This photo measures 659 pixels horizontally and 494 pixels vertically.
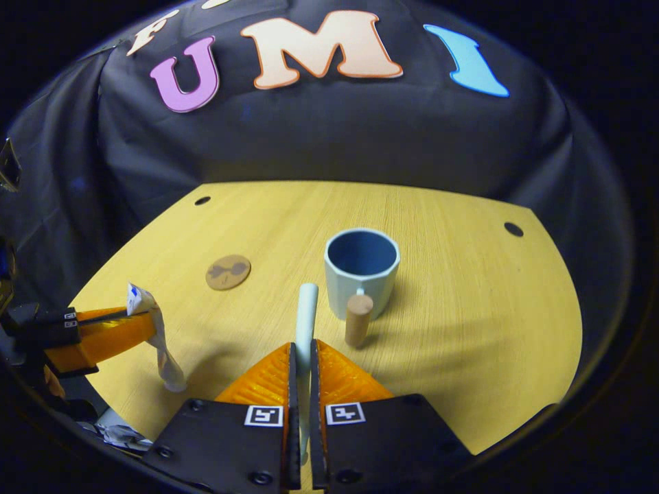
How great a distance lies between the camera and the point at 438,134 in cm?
41.1

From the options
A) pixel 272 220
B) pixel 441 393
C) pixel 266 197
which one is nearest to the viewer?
pixel 441 393

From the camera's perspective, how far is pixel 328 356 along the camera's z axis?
11.5 centimetres

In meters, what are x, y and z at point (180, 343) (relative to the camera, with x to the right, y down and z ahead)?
(-0.202, 0.154, 0.226)

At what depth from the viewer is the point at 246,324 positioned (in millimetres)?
259

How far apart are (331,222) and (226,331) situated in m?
0.30

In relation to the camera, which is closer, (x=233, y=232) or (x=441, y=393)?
(x=441, y=393)

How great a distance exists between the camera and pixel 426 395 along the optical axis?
0.17m

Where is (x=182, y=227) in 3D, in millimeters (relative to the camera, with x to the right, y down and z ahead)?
(-387, -63, 490)

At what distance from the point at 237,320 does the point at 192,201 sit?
56.4cm

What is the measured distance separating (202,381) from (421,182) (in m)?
0.65

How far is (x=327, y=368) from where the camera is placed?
10.4cm

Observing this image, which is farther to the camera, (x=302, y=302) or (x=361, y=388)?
(x=302, y=302)

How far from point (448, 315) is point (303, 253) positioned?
25.4 centimetres

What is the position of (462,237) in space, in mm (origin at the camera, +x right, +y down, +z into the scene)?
(264, -22, 378)

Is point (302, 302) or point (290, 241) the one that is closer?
point (302, 302)

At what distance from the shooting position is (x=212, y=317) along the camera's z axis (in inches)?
10.52

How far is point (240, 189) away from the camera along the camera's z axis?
63.0 cm

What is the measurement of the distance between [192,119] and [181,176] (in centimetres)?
24.2

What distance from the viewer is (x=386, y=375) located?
19.6cm

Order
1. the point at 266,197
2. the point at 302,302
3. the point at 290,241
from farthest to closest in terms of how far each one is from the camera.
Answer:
the point at 266,197, the point at 290,241, the point at 302,302

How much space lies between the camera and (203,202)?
0.59 metres

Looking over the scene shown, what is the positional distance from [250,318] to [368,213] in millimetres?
332
